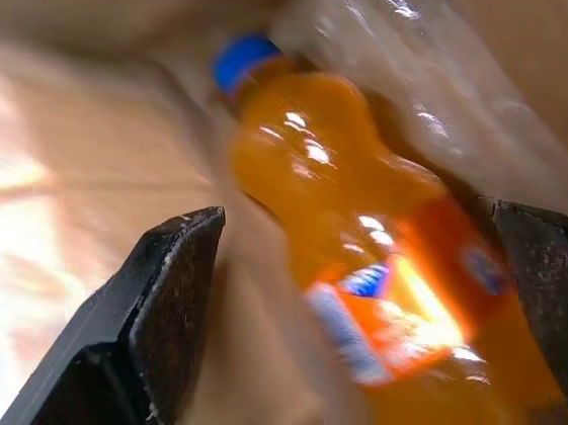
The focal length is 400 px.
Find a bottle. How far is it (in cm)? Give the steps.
Position in the image: (406, 287)
Edge pixels: (296, 282), (448, 193)
Span in pixels = sqrt((448 - 296)^2 + (282 - 193)^2) = 176 px
Physical span: about 4.8 cm
Depth = focal length * physical span / span in pixels = 400 * 4.8 / 176 = 10.9 cm
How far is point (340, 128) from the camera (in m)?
0.115
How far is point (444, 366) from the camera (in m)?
0.098
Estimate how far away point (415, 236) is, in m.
0.104
